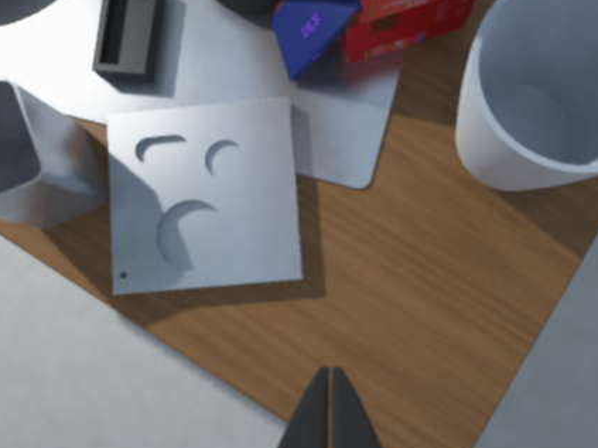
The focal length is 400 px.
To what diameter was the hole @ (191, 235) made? around 5.2 cm
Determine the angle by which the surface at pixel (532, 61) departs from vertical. around 12 degrees
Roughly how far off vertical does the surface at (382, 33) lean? around 0 degrees
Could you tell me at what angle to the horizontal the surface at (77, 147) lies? around 90 degrees
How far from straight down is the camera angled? around 13 degrees
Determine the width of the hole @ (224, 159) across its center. around 3.0 cm
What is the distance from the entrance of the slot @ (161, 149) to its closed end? around 0.4 cm
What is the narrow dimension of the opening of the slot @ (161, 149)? around 2.0 cm
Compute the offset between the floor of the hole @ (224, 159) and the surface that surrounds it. around 0.3 cm
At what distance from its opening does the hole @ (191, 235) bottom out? around 0.6 cm
